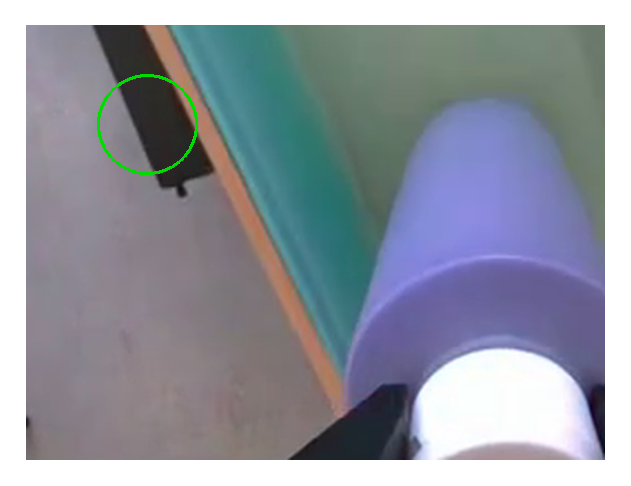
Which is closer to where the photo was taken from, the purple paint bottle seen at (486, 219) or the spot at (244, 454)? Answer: The purple paint bottle seen at (486, 219) is nearer the lens.
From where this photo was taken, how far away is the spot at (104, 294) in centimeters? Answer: It's 134.4 centimetres away.
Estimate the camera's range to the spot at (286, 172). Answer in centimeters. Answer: 22.8 centimetres.
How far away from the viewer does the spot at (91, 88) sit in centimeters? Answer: Roughly 123.4 centimetres.
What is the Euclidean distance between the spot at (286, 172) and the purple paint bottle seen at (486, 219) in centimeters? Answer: Roughly 11.9 centimetres in a straight line.
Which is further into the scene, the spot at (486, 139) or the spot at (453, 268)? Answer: The farther one is the spot at (486, 139).
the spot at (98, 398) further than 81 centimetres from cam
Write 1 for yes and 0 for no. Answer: 1
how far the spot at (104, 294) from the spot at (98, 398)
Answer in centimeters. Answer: 22.1 centimetres or so.
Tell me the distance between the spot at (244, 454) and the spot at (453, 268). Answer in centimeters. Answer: Close to 132.2 centimetres.
